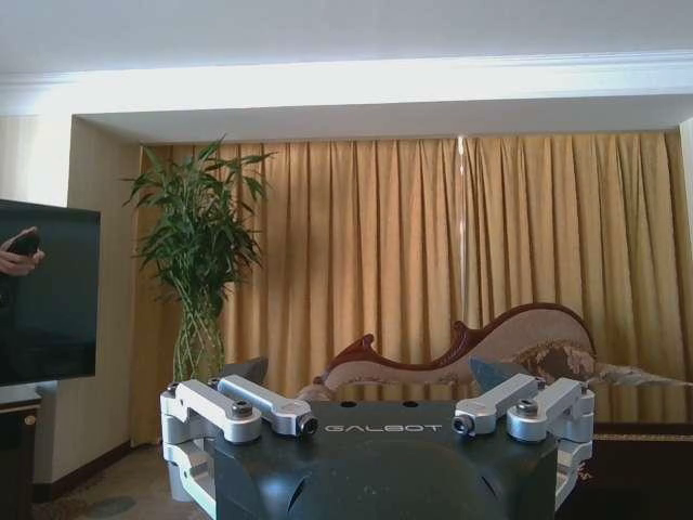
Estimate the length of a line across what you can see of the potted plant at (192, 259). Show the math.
Real span ≈ 71.8 cm
Edge pixels: (139, 255), (252, 264)
Span in pixels = √((252 − 139)² + (264 − 255)²) = 113 px
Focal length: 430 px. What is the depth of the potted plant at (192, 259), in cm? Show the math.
Distance from the camera = focal length × real span / span in pixels = 430 × 71.8 / 113 = 273.2 cm
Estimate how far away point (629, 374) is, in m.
2.143
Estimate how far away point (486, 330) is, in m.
2.625
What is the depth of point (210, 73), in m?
2.574
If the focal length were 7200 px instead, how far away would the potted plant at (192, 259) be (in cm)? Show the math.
Distance from the camera = focal length × real span / span in pixels = 7200 × 71.8 / 113 = 4574.9 cm
